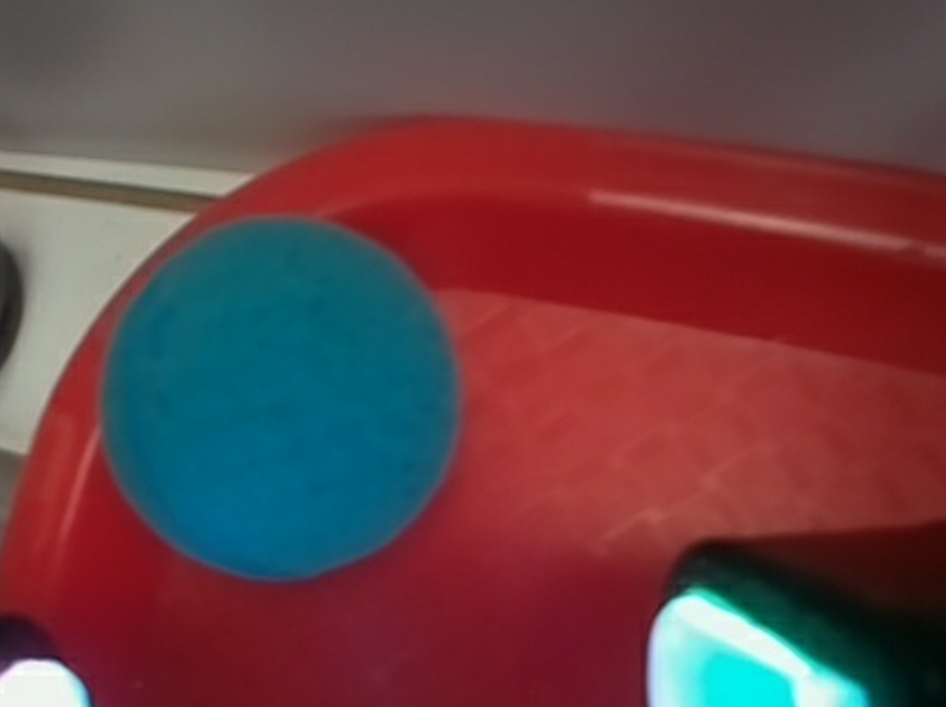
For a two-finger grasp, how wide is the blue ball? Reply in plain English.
4.2 centimeters
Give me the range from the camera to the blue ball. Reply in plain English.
Estimated at 8.5 centimeters.
